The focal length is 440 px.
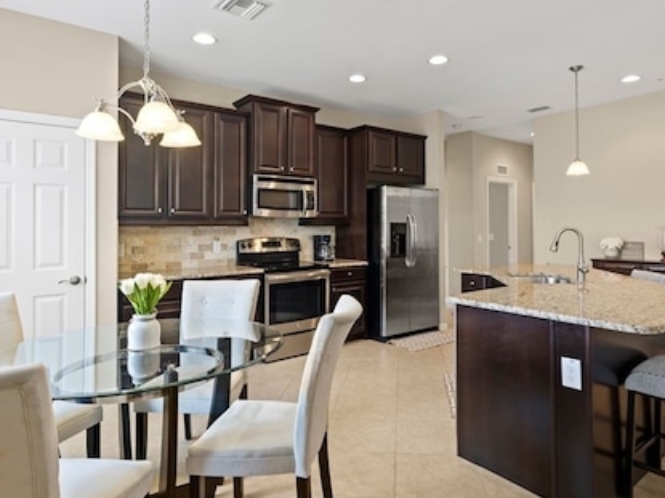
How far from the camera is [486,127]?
6.45 m

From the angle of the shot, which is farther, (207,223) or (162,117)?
(207,223)

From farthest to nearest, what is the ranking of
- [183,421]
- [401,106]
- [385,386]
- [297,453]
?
1. [401,106]
2. [385,386]
3. [183,421]
4. [297,453]

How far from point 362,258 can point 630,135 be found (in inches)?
137

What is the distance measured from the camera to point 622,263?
15.3 ft

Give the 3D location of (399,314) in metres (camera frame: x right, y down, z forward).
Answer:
(0.81, 0.77, 5.15)

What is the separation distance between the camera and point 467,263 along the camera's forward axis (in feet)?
23.6

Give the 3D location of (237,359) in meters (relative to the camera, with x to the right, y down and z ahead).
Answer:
(-0.39, 0.46, 1.88)

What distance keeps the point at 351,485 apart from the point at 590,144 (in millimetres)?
5067

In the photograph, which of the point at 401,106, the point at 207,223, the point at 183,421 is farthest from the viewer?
the point at 401,106

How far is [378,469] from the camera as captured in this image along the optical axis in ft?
7.80

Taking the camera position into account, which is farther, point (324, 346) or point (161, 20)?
point (161, 20)

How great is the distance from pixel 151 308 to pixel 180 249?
8.52ft

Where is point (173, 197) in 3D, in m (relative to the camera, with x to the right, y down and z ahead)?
(-1.44, -0.47, 4.11)

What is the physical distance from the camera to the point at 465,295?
7.77ft

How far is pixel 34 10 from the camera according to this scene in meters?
3.01

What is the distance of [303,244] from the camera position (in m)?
5.37

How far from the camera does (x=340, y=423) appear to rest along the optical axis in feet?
9.70

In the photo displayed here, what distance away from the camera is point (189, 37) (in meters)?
3.43

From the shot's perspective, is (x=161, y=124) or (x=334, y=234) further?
(x=334, y=234)

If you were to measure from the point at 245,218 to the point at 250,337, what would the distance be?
2456 mm

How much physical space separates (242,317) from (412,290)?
3.01 metres

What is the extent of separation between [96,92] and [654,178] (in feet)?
18.5
